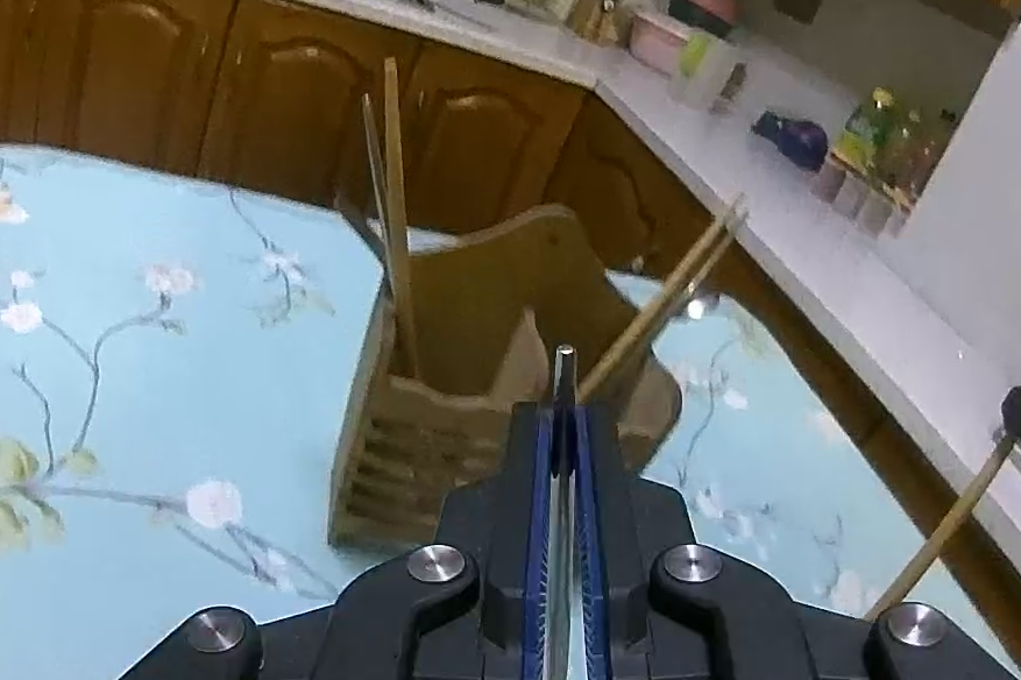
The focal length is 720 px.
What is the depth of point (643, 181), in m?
1.200
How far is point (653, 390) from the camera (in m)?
0.351
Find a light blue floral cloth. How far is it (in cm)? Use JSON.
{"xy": [83, 440], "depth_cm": 30.4}
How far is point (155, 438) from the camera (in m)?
0.333
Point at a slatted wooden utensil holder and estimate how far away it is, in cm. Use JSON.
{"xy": [523, 288], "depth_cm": 35.4}
